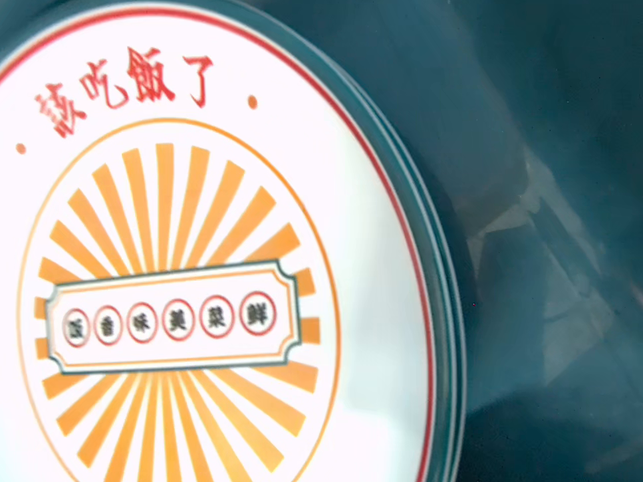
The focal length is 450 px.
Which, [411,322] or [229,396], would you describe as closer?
[411,322]

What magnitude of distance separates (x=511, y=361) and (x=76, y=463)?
139 mm

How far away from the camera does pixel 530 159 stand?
0.365ft

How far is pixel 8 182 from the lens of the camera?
171 mm

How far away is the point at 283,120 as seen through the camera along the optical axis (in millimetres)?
124

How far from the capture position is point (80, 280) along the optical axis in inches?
6.37

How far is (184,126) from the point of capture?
0.468 ft

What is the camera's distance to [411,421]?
0.333 ft

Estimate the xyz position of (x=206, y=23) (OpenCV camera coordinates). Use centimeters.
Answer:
(-2.8, -5.3, 13.1)

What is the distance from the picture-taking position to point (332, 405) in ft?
0.38

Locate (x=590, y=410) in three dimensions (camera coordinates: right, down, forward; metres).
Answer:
(0.071, 0.042, 0.104)

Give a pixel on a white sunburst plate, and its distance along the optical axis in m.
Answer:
(169,320), 0.145 m

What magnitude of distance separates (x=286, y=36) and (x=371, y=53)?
2.8 centimetres

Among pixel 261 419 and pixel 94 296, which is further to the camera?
pixel 94 296

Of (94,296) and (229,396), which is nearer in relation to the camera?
(229,396)

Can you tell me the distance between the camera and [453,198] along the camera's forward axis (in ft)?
0.41

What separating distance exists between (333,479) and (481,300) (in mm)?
58

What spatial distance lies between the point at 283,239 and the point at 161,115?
51 millimetres
